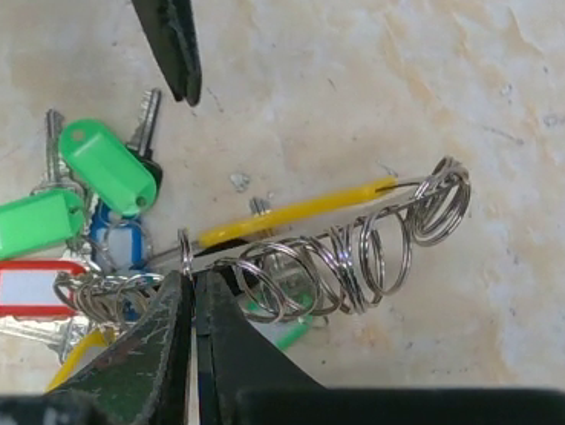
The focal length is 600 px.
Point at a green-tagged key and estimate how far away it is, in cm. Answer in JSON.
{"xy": [94, 152], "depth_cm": 24.5}
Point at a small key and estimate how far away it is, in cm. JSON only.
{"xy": [141, 144], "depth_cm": 25.5}
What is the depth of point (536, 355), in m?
0.24
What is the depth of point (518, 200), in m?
0.26
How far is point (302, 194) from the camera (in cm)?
25.6
